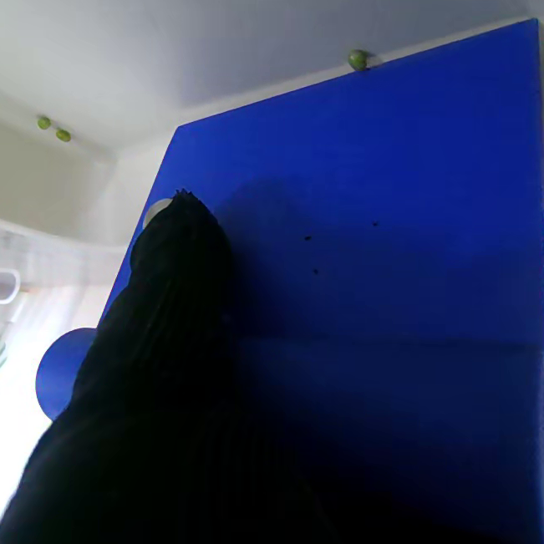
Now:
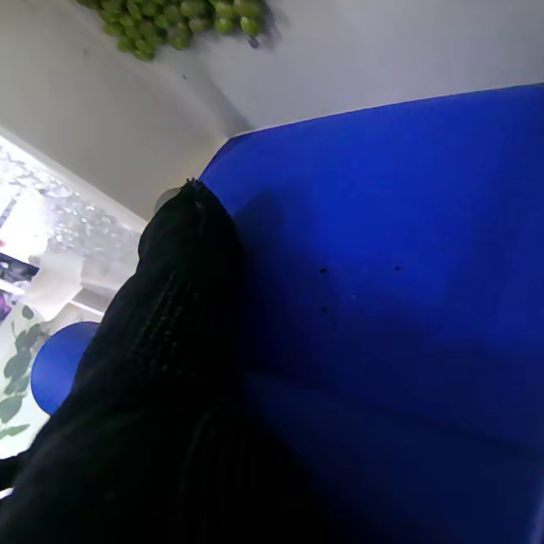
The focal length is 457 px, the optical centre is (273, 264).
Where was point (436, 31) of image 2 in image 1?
out of view
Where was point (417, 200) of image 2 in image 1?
moved
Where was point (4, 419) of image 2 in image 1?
out of view
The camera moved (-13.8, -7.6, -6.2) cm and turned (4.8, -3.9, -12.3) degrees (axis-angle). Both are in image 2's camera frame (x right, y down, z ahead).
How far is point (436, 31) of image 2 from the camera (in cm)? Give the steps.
Same point in image 1: out of view, so can't triangulate
Depth by eye ~ 9.8 cm
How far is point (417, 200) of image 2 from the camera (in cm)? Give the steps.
Same point in image 1: it moved, so can't triangulate
Depth by eye ~ 9.6 cm
